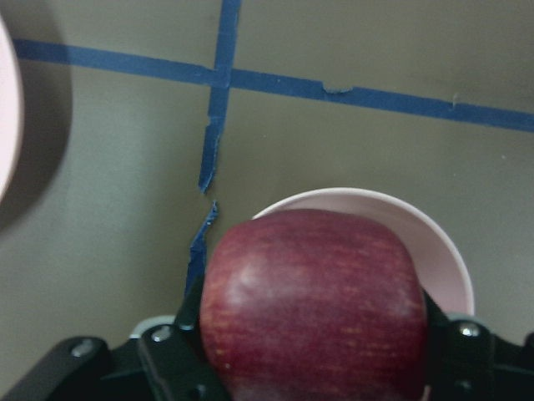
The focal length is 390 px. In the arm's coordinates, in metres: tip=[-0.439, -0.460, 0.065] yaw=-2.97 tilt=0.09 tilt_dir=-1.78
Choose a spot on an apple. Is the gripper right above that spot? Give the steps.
Apple: at (313, 302)
Going straight down, the gripper lands at: (301, 293)
Error right in the image ≈ -0.001 m
Error up in the image ≈ 0.014 m (measured in the arm's xy plane; from this camera angle, the point appears below the landing spot)
Image right, in the arm's axes = (cos(yaw), sin(yaw)) = (cos(-2.97), sin(-2.97)) = (-0.985, -0.171)
Image up, in the arm's axes = (-sin(yaw), cos(yaw)) = (0.171, -0.985)
Move = error right · image right + error up · image up = -0.001 · (-0.985, -0.171) + 0.014 · (0.171, -0.985) = (0.003, -0.014) m
Target = tip + move = (-0.439, -0.460) + (0.003, -0.014) = (-0.436, -0.474) m
Length of the move = √(0.003² + (-0.014)²) = 0.014 m
Lined up (within 0.02 m)? 0.014 < 0.02, so yes
